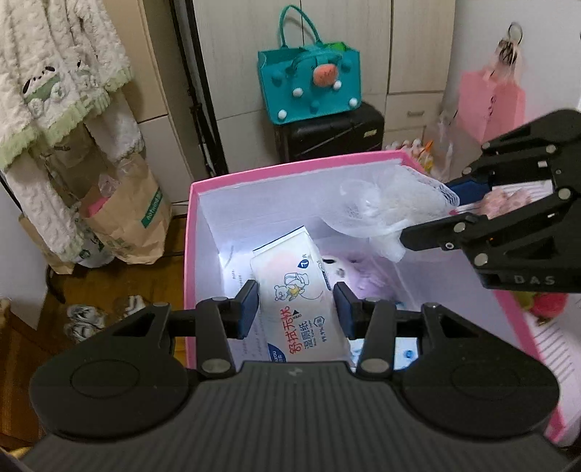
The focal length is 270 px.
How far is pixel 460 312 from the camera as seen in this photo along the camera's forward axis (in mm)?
188

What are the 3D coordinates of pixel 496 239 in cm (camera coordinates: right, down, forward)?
(9.7, 0.7, 10.2)

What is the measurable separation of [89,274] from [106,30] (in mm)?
1095

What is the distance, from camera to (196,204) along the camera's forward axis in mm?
221

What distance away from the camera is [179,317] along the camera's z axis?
0.094m

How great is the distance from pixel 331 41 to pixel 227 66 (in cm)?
36.7

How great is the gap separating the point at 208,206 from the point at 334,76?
2.027ft

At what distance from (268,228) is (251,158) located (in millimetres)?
818

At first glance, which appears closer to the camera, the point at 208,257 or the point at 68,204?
the point at 208,257

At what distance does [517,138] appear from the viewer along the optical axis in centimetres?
12.6

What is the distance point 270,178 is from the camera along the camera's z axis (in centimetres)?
23.4

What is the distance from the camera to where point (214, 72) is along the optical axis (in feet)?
2.483

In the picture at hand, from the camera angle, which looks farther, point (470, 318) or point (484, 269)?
point (470, 318)

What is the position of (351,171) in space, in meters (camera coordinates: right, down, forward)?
(0.055, -0.049, 0.246)

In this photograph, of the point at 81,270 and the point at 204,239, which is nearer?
the point at 204,239

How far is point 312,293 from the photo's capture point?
14.5cm

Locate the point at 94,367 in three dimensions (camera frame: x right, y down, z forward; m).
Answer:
(-0.049, 0.035, 0.046)

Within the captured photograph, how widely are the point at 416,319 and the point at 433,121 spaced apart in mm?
1325

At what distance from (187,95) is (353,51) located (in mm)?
734

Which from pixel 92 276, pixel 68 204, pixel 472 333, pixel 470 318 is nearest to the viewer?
pixel 472 333

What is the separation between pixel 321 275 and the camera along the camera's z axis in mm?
149

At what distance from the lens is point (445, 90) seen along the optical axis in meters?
1.028

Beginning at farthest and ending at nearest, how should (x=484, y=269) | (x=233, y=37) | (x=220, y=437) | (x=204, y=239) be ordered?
(x=233, y=37), (x=204, y=239), (x=484, y=269), (x=220, y=437)
